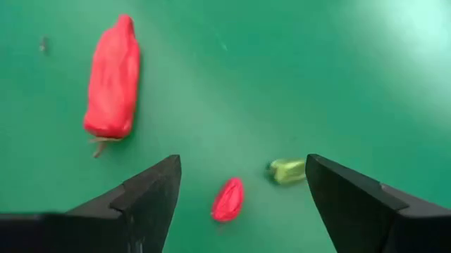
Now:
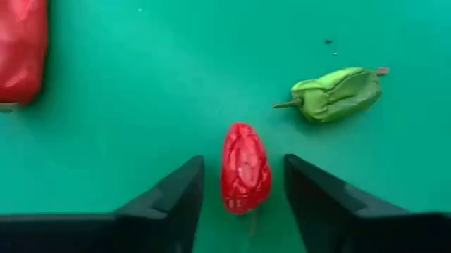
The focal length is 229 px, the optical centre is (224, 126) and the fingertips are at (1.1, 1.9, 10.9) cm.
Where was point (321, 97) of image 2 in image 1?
[284, 172]
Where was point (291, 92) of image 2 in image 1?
[270, 166]
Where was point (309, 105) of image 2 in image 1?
[278, 175]
